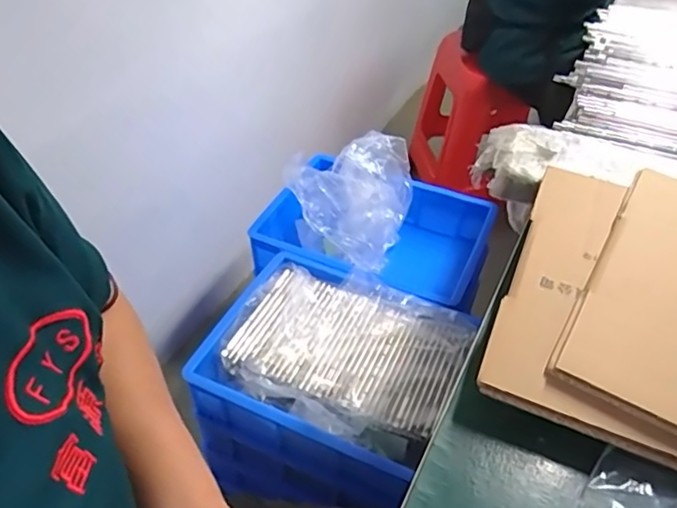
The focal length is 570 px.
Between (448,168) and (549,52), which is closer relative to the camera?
(549,52)

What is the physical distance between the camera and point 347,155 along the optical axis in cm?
109.6

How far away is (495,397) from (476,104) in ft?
4.168

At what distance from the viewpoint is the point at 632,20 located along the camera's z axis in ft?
3.534

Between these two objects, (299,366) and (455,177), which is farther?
(455,177)

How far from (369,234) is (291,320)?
0.267 meters

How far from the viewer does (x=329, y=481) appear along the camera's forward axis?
82.5cm

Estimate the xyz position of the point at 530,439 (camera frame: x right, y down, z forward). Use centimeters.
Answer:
(13.9, 13.4, 40.9)

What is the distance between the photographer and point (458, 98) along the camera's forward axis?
1.599 meters

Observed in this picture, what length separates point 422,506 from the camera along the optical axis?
36.9 centimetres

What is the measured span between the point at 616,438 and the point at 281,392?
53.5 centimetres

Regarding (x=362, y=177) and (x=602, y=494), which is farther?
(x=362, y=177)

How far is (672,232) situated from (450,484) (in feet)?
1.025

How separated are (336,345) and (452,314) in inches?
7.68

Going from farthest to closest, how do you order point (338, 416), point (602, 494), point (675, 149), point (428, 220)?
point (428, 220) → point (338, 416) → point (675, 149) → point (602, 494)

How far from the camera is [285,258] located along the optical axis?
40.78 inches

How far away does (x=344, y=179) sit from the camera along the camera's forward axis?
1080mm

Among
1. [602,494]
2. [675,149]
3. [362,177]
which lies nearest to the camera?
[602,494]

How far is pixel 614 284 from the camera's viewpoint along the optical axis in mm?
465

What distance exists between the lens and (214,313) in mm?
1527

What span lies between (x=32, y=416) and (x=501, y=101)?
143.8cm

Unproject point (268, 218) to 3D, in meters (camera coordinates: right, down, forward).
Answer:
(-0.144, -0.073, 1.170)

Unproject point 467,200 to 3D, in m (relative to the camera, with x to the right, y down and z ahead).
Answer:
(0.274, -0.113, 1.198)
